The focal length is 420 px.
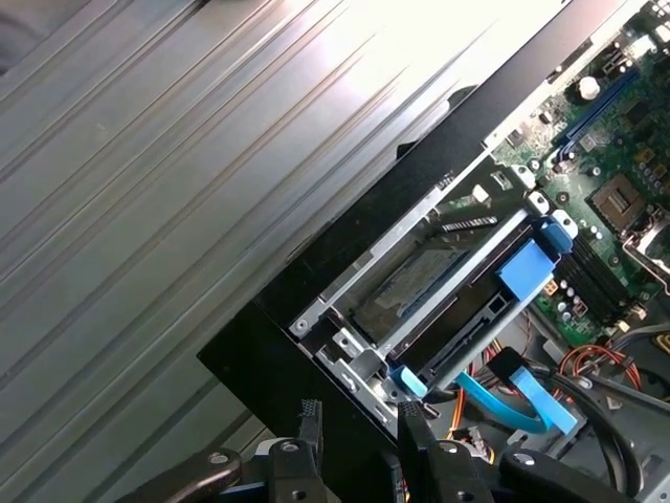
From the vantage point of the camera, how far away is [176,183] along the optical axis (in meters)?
0.34

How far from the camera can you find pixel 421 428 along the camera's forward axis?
4.91 inches

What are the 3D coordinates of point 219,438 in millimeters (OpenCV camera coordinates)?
(-99, 154, 350)

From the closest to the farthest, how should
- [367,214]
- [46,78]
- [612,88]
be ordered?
[367,214]
[46,78]
[612,88]

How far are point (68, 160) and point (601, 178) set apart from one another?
0.46 meters

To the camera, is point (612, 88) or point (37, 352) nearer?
point (37, 352)

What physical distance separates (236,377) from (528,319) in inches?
11.16

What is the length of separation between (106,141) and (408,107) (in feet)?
0.84

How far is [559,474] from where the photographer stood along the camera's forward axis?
9.7 cm

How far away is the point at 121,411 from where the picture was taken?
1.118ft

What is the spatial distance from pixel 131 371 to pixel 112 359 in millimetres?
18

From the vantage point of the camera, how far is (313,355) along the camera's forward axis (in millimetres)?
188

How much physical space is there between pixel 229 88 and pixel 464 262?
252 mm

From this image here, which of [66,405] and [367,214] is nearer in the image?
[367,214]

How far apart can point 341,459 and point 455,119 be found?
162mm

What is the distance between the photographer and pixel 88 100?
0.33 meters

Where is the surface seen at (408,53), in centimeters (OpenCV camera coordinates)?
(6.5, -18.0, 36.6)

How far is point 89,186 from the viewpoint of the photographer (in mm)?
335

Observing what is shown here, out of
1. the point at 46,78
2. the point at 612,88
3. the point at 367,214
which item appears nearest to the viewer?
the point at 367,214

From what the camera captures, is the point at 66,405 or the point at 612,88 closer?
the point at 66,405

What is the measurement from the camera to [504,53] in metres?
0.38

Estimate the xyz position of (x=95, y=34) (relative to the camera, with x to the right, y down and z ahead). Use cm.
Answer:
(-19.5, -18.2, 33.3)

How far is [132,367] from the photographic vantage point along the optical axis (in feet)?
1.12
